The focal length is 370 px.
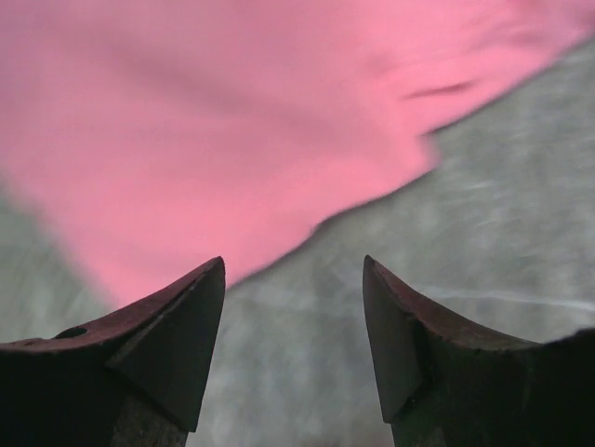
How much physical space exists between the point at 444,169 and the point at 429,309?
0.168m

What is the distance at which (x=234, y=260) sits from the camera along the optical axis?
246 millimetres

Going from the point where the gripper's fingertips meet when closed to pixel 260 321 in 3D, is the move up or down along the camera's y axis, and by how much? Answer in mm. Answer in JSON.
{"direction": "down", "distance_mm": 51}

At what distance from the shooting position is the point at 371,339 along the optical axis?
12.9 centimetres

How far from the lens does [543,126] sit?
0.765ft

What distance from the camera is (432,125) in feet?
0.749

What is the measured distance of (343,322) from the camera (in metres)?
0.254

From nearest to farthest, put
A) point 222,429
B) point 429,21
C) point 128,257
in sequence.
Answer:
point 429,21 → point 128,257 → point 222,429

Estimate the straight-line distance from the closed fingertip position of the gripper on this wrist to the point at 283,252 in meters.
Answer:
0.097

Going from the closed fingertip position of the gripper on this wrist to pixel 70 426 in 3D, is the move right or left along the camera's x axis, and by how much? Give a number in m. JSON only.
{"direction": "left", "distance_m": 0.032}

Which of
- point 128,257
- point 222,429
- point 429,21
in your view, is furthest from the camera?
point 222,429

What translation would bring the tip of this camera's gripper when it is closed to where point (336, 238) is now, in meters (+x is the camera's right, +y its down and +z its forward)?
(0.026, -0.007, 0.095)

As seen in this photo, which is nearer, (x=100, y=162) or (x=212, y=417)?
(x=100, y=162)

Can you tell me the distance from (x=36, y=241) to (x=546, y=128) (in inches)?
13.58

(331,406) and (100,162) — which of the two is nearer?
(100,162)

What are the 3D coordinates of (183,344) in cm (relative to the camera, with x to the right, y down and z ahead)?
(-3.3, 3.4, 10.0)

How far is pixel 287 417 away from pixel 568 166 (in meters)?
0.259

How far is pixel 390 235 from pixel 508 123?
10.4 cm

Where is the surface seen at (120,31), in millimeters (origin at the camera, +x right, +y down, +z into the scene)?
(-113, -117, 223)

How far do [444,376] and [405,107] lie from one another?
0.643ft

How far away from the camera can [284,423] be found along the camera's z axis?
0.266 m

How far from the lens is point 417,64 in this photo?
0.222 metres

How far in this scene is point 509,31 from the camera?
0.717 feet

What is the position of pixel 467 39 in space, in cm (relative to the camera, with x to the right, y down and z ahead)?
(9.8, -11.0, 22.0)

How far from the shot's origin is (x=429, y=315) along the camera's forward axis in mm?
87

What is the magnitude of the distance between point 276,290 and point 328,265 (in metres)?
0.039

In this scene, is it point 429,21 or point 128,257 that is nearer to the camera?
point 429,21
